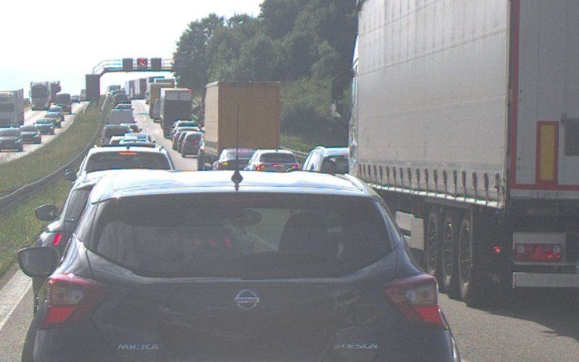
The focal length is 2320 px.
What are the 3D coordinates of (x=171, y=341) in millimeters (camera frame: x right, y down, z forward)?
(-438, 593, 8620)

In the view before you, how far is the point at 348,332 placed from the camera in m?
8.71

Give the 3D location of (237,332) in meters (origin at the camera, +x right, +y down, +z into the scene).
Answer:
(-0.19, 0.56, 8.63)

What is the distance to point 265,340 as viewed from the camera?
8.74 meters

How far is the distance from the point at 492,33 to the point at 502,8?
1576mm

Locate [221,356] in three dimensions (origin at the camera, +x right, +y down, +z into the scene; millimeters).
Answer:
(-252, 648, 8620)

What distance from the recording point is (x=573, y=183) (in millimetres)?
20894

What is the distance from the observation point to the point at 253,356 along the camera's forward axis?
340 inches

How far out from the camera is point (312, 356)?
8.76 m

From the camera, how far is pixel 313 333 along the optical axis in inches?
347

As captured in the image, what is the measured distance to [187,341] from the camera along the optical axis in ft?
28.5

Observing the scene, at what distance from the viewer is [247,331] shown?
866 cm

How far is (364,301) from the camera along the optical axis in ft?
28.8
